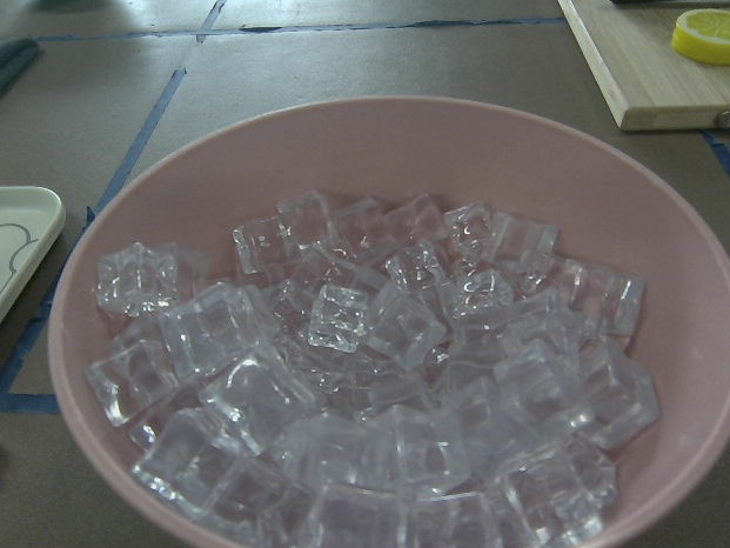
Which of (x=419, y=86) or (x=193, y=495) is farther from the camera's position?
(x=419, y=86)

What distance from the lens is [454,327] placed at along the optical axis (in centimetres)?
21.0

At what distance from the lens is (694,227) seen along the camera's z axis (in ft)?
0.58

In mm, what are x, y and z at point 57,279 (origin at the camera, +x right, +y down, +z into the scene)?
(-176, 3, 313)

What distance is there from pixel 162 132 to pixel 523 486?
368 millimetres

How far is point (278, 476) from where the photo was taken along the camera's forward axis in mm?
154

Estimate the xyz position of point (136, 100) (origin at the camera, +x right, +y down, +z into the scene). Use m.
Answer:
(-0.186, -0.142, 0.448)

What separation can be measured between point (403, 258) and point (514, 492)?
0.11 metres

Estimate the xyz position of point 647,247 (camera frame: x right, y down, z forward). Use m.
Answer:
(0.101, -0.010, 0.196)

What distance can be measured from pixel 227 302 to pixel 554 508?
0.13 metres

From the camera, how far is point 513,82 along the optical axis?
16.90 inches

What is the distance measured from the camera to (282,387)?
177 millimetres

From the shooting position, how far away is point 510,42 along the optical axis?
475 millimetres

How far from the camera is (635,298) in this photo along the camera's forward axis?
19.2cm

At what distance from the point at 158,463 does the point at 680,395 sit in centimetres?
15.4

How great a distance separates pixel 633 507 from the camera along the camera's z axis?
0.459 ft

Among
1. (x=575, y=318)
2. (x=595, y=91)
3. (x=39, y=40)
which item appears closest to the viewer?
(x=575, y=318)

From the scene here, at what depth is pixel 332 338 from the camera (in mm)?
204

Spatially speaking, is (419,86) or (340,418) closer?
(340,418)

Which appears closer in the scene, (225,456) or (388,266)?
(225,456)

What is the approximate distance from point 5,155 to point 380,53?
1.008ft

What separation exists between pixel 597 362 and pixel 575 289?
0.04 metres

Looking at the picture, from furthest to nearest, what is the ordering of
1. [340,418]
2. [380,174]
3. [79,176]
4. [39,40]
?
[39,40] > [79,176] > [380,174] > [340,418]
